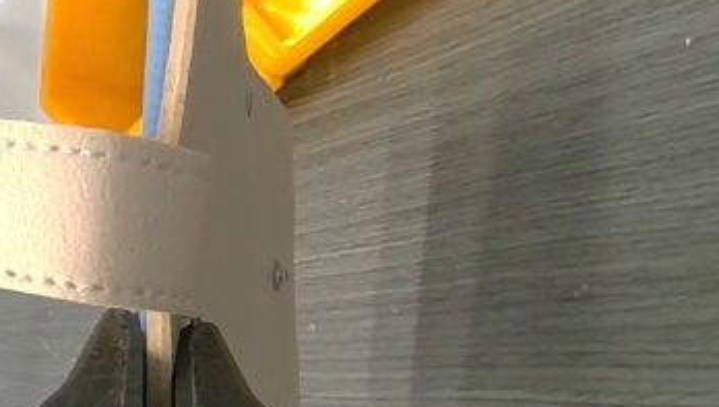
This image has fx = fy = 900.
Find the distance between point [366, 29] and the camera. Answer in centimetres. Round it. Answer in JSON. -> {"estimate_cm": 37}
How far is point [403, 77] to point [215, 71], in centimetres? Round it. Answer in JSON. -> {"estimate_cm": 22}
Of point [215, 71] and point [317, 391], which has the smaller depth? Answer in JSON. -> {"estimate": "point [215, 71]"}
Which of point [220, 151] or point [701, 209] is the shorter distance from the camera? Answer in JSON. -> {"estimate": "point [220, 151]"}
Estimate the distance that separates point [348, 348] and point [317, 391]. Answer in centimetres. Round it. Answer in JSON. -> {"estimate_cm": 2}
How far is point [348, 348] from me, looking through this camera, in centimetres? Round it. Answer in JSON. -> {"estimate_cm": 33}
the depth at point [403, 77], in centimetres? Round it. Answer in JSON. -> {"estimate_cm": 34}
